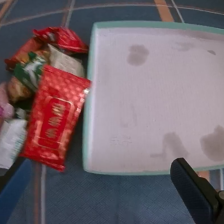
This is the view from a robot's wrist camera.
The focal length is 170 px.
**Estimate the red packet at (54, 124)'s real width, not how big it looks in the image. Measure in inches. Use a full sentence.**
Width-wise, the red packet at (54, 124) comes in at 2.2 inches.

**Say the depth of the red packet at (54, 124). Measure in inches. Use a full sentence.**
The red packet at (54, 124) lies at roughly 7.7 inches from the camera.

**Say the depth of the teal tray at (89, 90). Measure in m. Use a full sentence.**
Along the camera's viewing axis, the teal tray at (89, 90) is 0.213 metres out.

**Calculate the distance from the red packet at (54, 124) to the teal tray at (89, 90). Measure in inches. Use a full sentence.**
The teal tray at (89, 90) lies at a distance from the red packet at (54, 124) of about 2.4 inches.

